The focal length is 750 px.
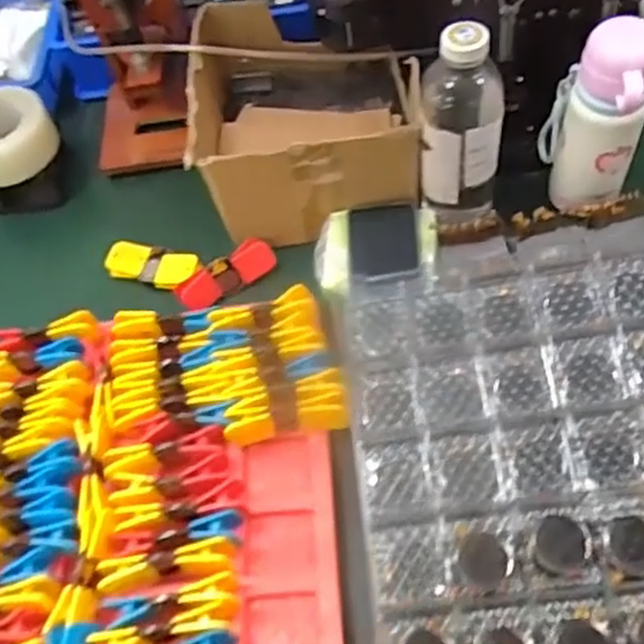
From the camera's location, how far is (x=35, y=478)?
667 mm

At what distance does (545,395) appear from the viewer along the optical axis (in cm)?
64.3

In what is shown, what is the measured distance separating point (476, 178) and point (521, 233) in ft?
0.242

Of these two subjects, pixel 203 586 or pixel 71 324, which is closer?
pixel 203 586

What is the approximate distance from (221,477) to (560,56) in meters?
0.559

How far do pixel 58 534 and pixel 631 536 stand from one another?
47.0 cm

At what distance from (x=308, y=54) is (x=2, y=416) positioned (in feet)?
1.808

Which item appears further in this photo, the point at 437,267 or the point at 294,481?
the point at 437,267

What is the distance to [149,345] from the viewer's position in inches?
29.07

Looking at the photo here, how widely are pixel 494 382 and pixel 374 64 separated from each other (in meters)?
0.481

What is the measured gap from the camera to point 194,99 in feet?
2.582

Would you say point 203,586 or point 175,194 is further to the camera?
point 175,194

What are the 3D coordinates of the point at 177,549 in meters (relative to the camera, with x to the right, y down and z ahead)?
(-0.120, 0.188, 0.619)

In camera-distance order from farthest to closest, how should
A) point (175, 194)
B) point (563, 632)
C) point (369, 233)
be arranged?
point (175, 194) > point (369, 233) > point (563, 632)

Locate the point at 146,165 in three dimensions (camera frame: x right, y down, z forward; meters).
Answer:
(-0.223, -0.198, 0.946)

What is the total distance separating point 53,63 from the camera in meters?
1.002

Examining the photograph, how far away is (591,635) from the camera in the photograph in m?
0.576

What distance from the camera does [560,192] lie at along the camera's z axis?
804mm

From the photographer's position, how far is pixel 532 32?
78.3 cm

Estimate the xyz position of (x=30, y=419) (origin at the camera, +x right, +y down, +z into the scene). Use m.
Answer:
(-0.271, 0.091, 0.694)

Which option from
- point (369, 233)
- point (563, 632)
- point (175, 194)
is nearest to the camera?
point (563, 632)

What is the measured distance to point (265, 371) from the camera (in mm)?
718

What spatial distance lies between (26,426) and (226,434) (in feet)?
0.615
